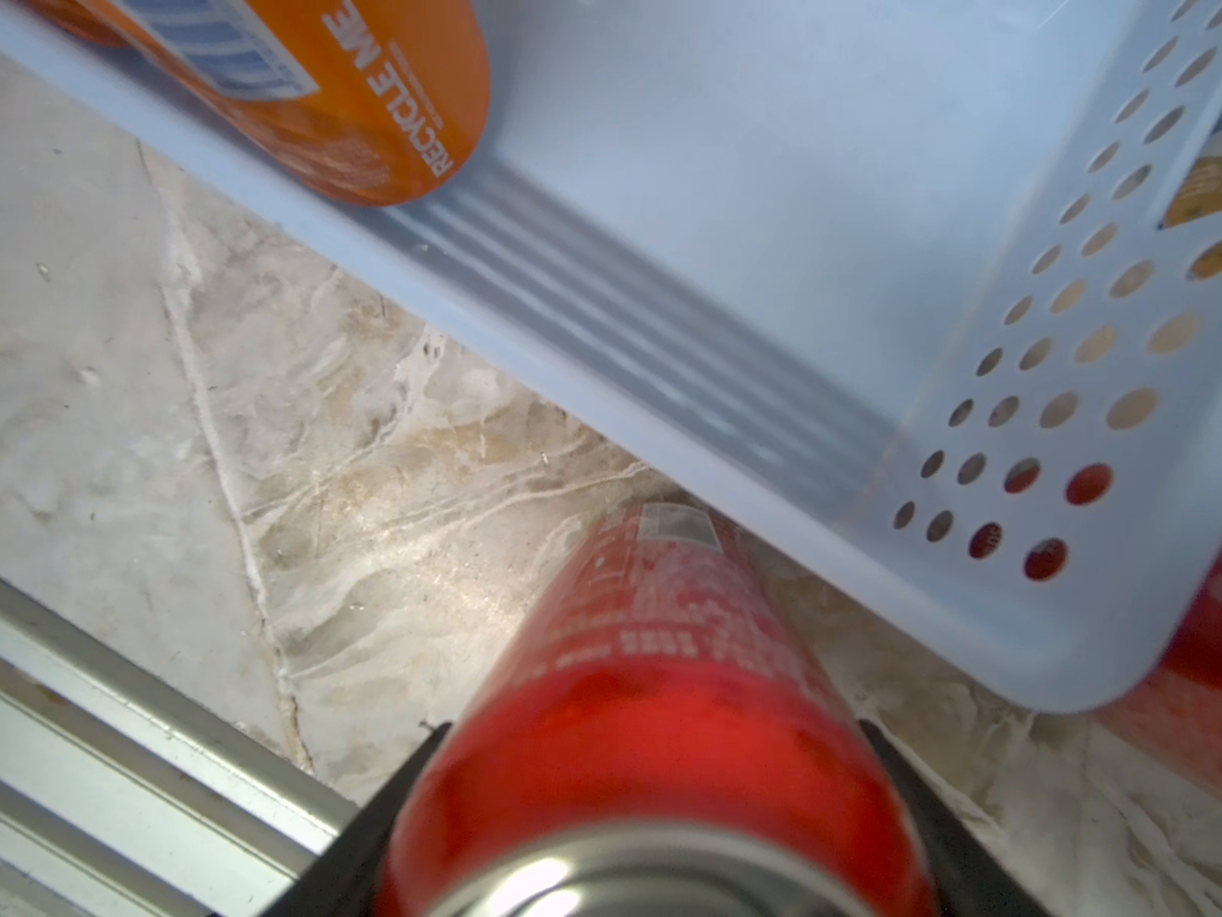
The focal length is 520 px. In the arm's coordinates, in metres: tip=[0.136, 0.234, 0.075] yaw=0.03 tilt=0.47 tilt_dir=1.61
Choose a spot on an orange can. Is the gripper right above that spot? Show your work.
Orange can: pixel (354, 84)
Where the gripper would land: (660, 634)
Error right in the image: about -0.062 m
Error up in the image: about 0.120 m
Image right, in the arm's axes = (cos(yaw), sin(yaw)) = (cos(0.03), sin(0.03)) = (1.000, 0.030)
Image up, in the arm's axes = (-sin(yaw), cos(yaw)) = (-0.030, 1.000)
Move = error right * image right + error up * image up = -0.062 * (1.000, 0.030) + 0.120 * (-0.030, 1.000) = (-0.066, 0.118) m
Target = tip + move = (0.136, 0.234) + (-0.066, 0.118) = (0.070, 0.352) m
Length of the move = sqrt((-0.066)^2 + 0.118^2) = 0.135 m
Lined up (within 0.02 m)? 0.135 >= 0.02, so no
